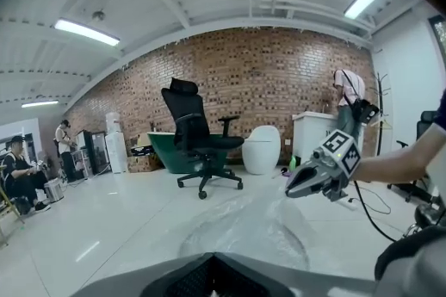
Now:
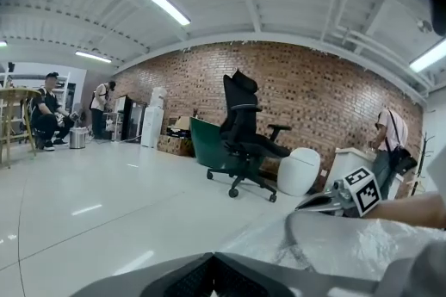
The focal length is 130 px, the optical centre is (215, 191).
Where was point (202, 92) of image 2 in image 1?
[152, 103]
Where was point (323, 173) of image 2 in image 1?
[287, 142]
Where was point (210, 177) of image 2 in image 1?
[181, 186]
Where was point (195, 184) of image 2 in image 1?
[170, 196]
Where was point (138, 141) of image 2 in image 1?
[109, 170]
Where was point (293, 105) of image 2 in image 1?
[239, 89]
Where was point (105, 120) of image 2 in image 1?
[73, 161]
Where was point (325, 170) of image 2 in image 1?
[288, 139]
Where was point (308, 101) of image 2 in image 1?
[253, 80]
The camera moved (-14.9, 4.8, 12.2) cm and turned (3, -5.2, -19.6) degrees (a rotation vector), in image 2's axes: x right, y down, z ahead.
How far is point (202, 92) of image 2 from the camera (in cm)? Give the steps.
Same point in image 1: (152, 103)
Lens distortion: too large to triangulate
Depth by eye: about 212.5 cm
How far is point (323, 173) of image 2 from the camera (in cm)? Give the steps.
Same point in image 1: (287, 142)
Lens distortion: too large to triangulate
Depth by eye: about 166.0 cm
